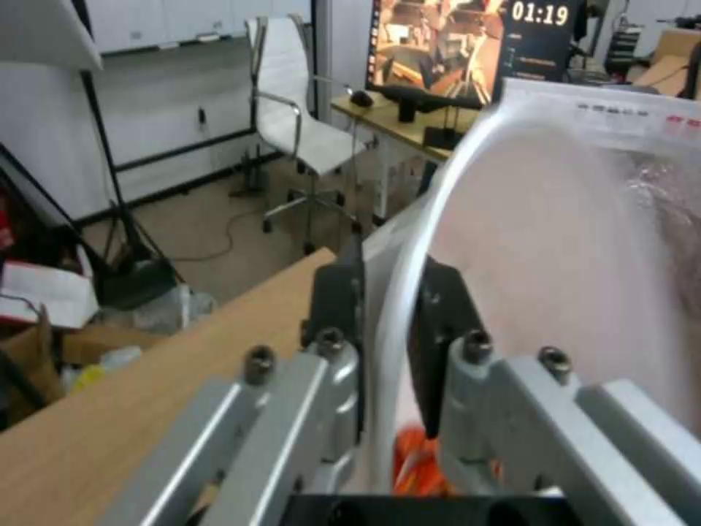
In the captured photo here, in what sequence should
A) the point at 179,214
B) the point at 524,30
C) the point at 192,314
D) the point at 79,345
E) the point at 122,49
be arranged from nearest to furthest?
1. the point at 524,30
2. the point at 79,345
3. the point at 192,314
4. the point at 122,49
5. the point at 179,214

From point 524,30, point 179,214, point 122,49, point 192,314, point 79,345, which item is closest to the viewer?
point 524,30

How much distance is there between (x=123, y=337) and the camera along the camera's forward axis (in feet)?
4.906

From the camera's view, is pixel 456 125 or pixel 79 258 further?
pixel 79 258

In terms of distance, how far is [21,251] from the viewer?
1.906 metres

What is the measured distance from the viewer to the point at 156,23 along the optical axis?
2.195 m

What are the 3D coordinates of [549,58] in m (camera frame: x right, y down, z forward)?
(0.660, -0.510, 1.161)

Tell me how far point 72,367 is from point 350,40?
2810 mm

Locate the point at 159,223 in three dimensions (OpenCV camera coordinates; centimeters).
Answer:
(-133.2, -21.4, 248.6)

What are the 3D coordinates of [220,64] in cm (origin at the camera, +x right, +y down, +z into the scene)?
(-98.3, -115.0, 271.3)

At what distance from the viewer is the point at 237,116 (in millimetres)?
2946

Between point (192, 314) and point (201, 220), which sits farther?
point (201, 220)

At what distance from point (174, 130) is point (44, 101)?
2.478ft

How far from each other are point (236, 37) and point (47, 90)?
1246 millimetres

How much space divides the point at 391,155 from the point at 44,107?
6.756 ft

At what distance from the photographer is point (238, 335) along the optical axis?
597 millimetres

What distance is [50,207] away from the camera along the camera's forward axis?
2.211 metres

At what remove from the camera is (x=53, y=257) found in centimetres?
191.7

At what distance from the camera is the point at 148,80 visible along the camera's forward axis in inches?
94.39

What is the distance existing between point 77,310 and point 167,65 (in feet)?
5.085

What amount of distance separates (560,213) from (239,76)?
3045 mm

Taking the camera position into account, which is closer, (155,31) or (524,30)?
(524,30)

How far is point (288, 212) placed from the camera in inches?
105.18
